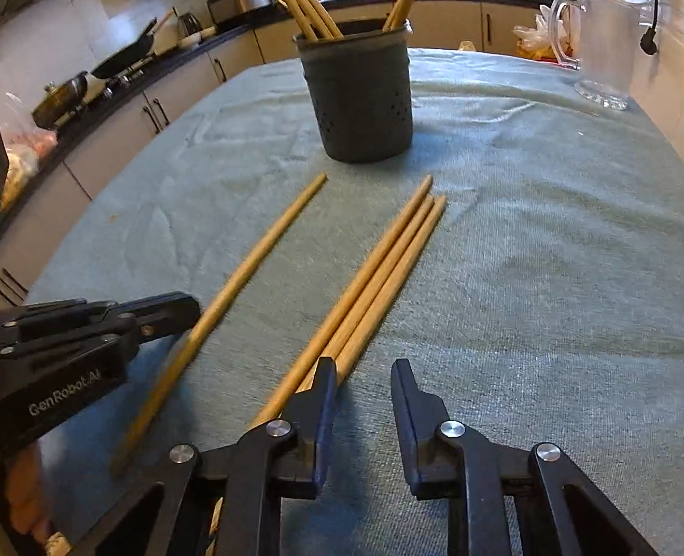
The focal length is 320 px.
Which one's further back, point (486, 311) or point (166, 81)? point (166, 81)
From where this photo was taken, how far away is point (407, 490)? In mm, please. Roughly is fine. 100 millimetres
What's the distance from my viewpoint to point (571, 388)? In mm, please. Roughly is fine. 105 millimetres
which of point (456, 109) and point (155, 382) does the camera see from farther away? point (456, 109)
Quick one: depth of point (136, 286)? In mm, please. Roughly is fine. 204 millimetres
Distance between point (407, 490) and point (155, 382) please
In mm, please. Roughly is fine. 143 millimetres
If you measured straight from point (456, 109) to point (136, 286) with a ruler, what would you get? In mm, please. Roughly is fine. 315 millimetres
